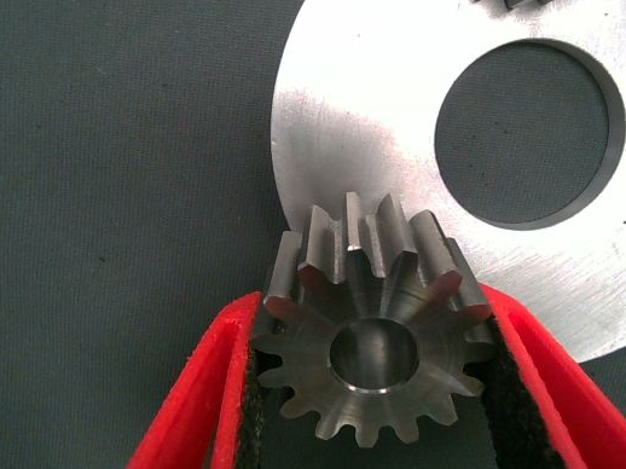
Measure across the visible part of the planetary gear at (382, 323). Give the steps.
True size: about 3.8 cm
Endpoints: (266, 295), (491, 349)
Apparent size = sqrt((491 - 266)^2 + (349 - 295)^2) = 231 px
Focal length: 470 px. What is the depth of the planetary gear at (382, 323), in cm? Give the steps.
Distance from the camera = focal length * true size / apparent size = 470 * 3.8 / 231 = 7.7 cm
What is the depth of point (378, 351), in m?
0.08
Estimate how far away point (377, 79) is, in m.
0.12
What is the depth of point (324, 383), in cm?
8.1
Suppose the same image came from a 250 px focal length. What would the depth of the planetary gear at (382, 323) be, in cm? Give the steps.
Distance from the camera = focal length * true size / apparent size = 250 * 3.8 / 231 = 4.1 cm
